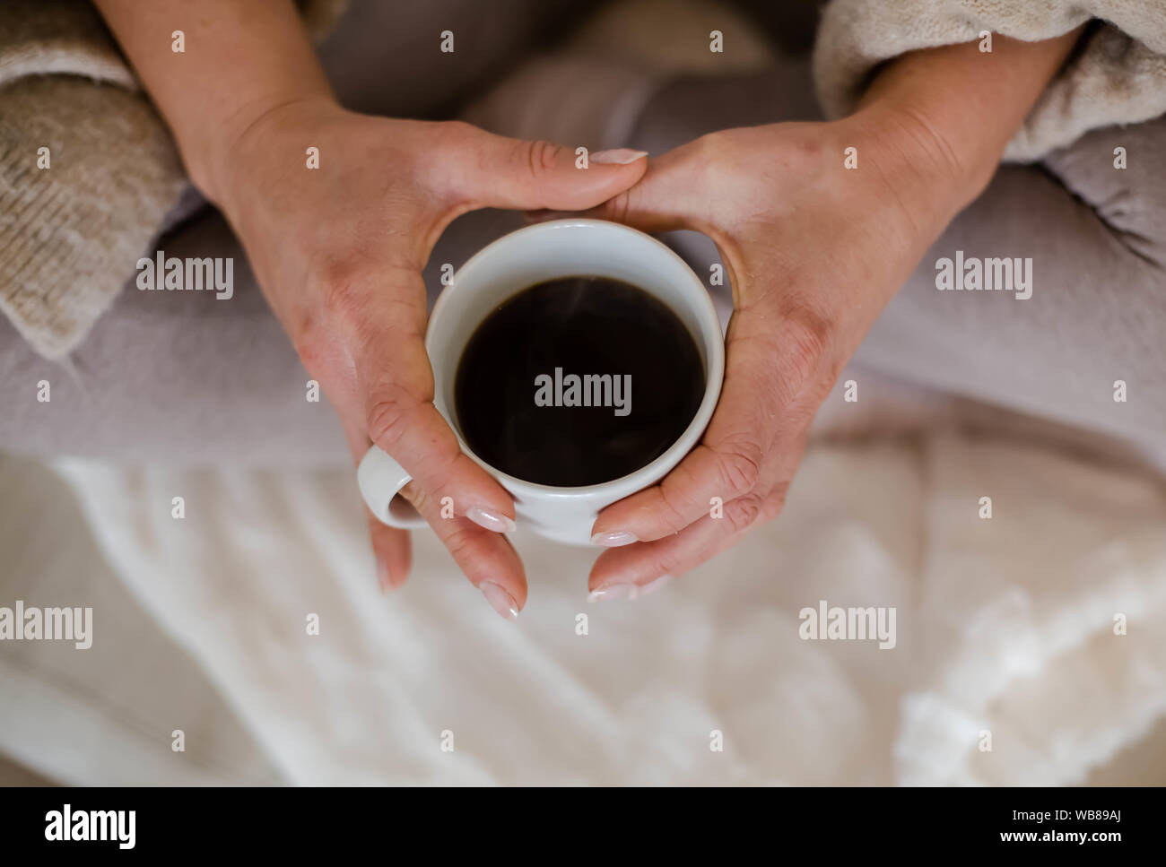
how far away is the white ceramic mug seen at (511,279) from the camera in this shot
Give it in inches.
12
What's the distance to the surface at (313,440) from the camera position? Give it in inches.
17
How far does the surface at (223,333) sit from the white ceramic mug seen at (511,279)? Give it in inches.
6
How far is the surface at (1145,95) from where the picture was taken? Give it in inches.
13
